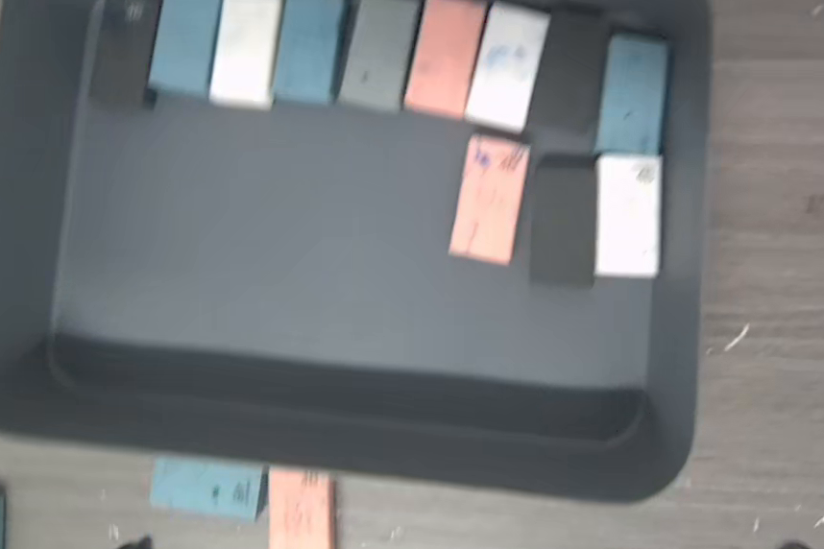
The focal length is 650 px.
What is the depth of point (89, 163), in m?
0.280
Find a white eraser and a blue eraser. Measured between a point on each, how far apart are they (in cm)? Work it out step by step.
White eraser: at (516, 27), depth ≈ 26.5 cm
Blue eraser: at (631, 119), depth ≈ 26.1 cm
Offset across the image ≈ 5.8 cm
Depth offset = 26.5 - 26.1 = 0.4 cm
Straight-line distance = sqrt(offset across the image^2 + depth offset^2) = sqrt(5.8^2 + 0.4^2) = 5.8 cm
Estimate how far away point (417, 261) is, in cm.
26.9
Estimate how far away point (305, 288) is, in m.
0.270
